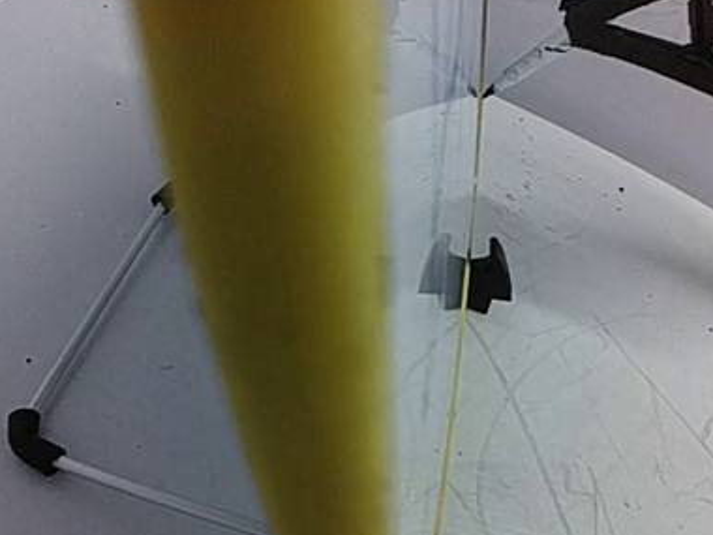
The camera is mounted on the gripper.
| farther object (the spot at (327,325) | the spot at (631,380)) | The spot at (631,380). |
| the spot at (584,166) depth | 17.8 inches. |
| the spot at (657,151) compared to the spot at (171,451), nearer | The spot at (171,451). |
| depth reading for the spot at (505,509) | 8.8 inches. |
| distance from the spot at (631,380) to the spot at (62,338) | 10.3 inches. |
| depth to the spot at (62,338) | 8.6 inches. |
